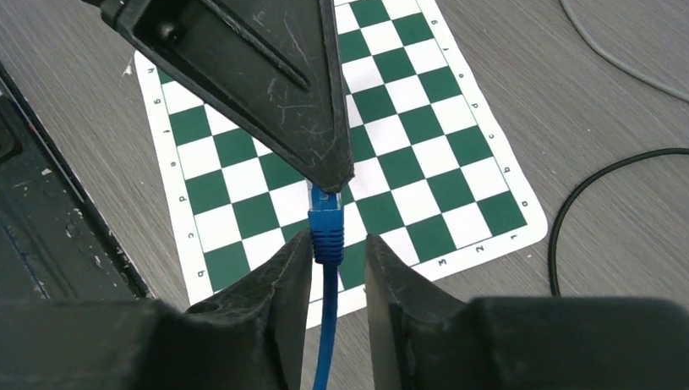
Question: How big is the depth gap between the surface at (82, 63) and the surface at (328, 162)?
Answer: 26.1 cm

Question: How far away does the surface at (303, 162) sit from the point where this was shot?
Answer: 12.6 cm

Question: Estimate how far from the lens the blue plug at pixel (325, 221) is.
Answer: 13.9 cm

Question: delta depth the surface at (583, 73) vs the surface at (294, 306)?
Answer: 30.1 cm

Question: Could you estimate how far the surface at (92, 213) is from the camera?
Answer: 34.5 cm

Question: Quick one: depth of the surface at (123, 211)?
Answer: 34.3 cm

